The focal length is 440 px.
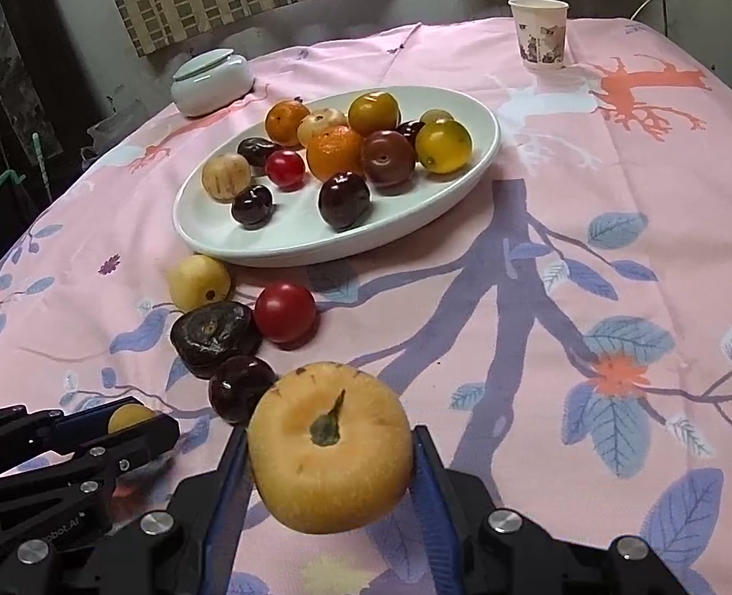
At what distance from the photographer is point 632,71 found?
38.5cm

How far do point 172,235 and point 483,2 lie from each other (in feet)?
3.595

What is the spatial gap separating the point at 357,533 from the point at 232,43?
1499 millimetres

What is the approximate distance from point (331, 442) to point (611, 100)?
409 millimetres

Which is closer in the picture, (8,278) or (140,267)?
(140,267)

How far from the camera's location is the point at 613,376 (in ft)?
0.540

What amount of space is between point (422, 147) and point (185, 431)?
9.10 inches

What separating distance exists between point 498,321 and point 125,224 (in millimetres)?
384

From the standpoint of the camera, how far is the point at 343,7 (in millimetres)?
1090

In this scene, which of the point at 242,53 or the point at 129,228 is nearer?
the point at 129,228

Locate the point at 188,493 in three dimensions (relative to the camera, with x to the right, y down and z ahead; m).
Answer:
(-0.037, 0.041, 0.080)

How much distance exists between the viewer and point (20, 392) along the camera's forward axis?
257 mm

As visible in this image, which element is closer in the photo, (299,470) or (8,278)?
(299,470)

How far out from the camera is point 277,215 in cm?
32.1

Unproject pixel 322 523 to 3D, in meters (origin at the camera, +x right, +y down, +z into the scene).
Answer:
(-0.010, 0.054, 0.096)

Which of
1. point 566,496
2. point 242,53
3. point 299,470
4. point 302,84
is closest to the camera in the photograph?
point 299,470

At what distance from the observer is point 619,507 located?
0.413 ft

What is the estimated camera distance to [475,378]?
18.8cm

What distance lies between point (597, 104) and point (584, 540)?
1.212 ft

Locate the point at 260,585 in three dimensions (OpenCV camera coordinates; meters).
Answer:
(-0.036, 0.102, 0.129)

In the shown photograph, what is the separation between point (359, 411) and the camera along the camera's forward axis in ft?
0.352

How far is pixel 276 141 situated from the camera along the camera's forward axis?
0.394 metres

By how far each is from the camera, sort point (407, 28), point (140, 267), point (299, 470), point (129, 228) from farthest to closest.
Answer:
1. point (407, 28)
2. point (129, 228)
3. point (140, 267)
4. point (299, 470)
